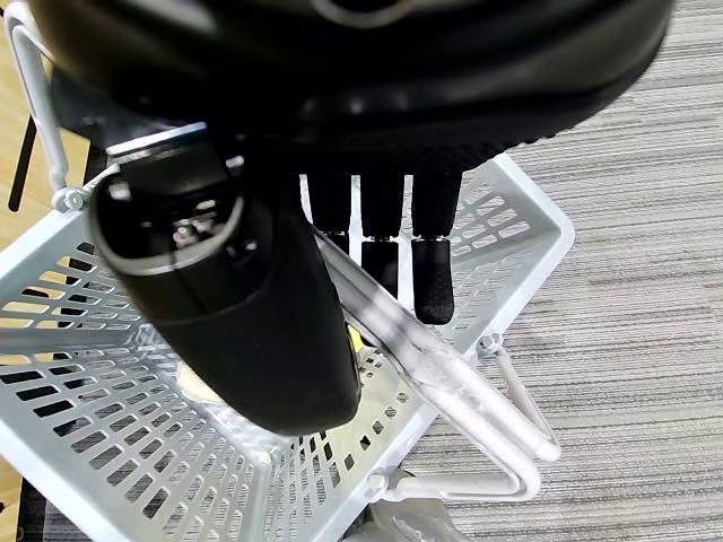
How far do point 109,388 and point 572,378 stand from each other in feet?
2.01

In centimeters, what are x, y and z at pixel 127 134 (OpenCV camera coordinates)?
(-3.7, -2.3, 5.3)

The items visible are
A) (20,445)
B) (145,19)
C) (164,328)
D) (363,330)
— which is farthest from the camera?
(20,445)

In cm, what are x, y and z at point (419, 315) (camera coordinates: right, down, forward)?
(2.4, 1.3, 13.5)

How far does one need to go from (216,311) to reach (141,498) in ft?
0.81

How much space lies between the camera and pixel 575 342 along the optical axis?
0.56 m

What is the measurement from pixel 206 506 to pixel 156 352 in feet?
0.57

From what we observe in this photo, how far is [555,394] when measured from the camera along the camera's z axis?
54.0 cm

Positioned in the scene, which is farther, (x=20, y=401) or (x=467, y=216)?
(x=467, y=216)

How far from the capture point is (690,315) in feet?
1.81

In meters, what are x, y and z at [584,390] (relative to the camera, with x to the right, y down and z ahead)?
(0.357, 0.171, 0.538)

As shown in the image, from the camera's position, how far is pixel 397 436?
0.723 ft

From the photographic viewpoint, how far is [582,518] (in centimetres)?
48.9

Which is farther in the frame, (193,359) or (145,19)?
(193,359)

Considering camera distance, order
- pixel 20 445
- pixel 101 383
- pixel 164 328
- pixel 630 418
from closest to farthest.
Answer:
pixel 164 328
pixel 20 445
pixel 101 383
pixel 630 418

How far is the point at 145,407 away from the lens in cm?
29.6

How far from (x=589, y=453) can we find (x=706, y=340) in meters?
0.27

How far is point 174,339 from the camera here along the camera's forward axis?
6.5cm

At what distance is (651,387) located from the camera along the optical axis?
529 millimetres

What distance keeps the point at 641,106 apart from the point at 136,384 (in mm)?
977

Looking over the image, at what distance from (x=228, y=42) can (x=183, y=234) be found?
2.9cm

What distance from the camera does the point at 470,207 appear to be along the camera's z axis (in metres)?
0.31

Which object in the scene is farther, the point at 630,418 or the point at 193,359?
the point at 630,418
